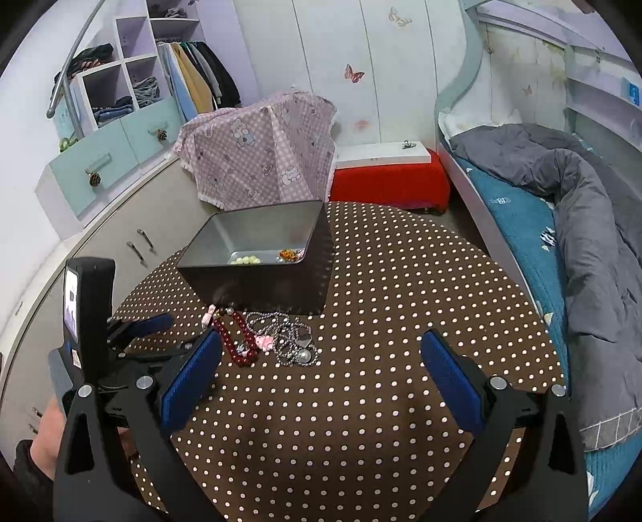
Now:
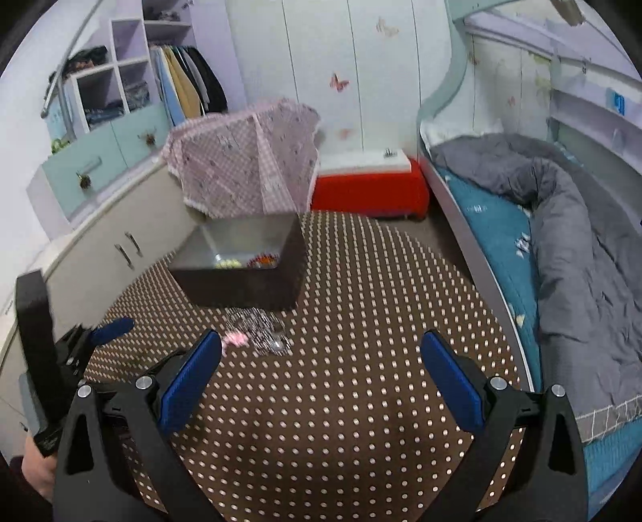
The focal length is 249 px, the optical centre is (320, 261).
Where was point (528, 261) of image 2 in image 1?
[554, 256]
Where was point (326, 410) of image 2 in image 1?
[360, 429]
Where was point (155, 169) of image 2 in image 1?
[167, 164]
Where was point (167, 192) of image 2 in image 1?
[180, 188]
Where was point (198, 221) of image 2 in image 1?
[211, 215]
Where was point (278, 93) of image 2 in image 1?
[291, 85]
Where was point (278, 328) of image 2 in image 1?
[304, 335]
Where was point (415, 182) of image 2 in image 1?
[436, 174]
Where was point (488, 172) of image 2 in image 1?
[510, 163]
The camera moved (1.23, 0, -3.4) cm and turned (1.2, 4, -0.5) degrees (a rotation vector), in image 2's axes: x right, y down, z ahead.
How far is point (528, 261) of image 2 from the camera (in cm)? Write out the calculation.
Match in image 1: (554, 256)
Lens distortion: too large to triangulate
Estimated depth ~ 57.9 cm
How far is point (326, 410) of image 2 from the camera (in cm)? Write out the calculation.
Match in image 1: (360, 429)
Lens distortion: too large to triangulate
Estimated depth ~ 17.8 cm
